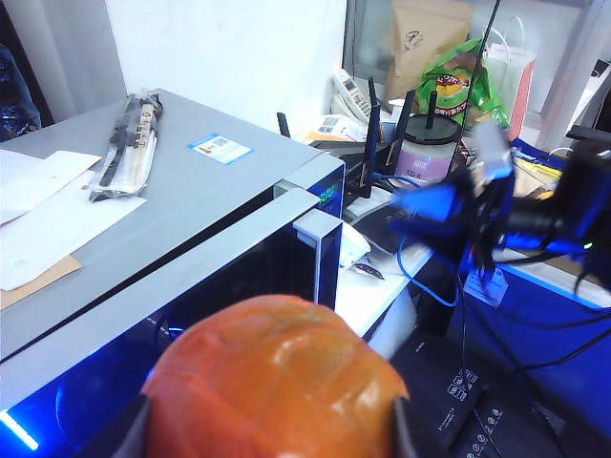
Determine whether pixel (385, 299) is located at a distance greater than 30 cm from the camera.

Yes

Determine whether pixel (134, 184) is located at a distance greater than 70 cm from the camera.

No

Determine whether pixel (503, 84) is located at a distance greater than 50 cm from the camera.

Yes

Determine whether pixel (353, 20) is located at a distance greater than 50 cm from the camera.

Yes

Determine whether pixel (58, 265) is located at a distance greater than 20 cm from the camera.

Yes

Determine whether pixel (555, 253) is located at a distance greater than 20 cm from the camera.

Yes

